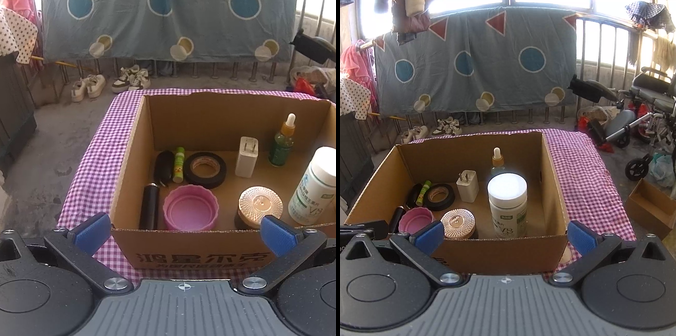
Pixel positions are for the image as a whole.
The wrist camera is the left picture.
Please report the distance between the lens and the dropper bottle at pixel (281, 144). Answer in cm. Just the number.

33.3

Let me know the length of the white charger at pixel (246, 157). Answer in cm. Just the number.

6.1

Of the pink lid at pixel (190, 207) and the cardboard box at pixel (197, 259), which sits deeper in the scene?

pink lid

Could you tell me whether the white charger at pixel (246, 157) would fit into a gap 5.9 centimeters wide? (Y/N)

Y

How far away from the viewer does the white charger at pixel (246, 157) sit (cm)? Just the number.

32.5

